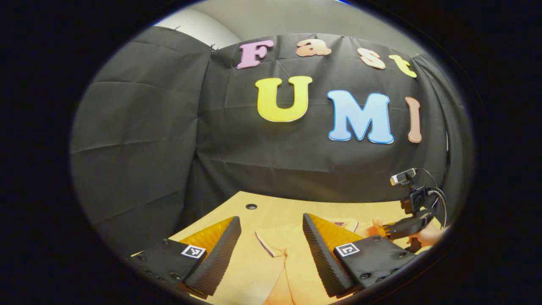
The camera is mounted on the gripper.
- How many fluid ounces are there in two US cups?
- 16 fluid ounces
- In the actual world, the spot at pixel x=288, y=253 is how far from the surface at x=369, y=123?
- 0.816 m.
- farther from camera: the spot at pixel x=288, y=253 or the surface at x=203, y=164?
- The surface at x=203, y=164.
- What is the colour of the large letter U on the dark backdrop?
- Yellow
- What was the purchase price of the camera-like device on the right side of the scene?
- The purchase price cannot be determined from the photo.
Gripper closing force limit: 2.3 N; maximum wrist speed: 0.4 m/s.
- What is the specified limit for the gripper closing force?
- 2.3 N
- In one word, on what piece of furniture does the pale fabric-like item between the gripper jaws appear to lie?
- Table
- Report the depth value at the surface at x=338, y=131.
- 0.676 m.
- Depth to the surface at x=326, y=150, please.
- 0.699 m.
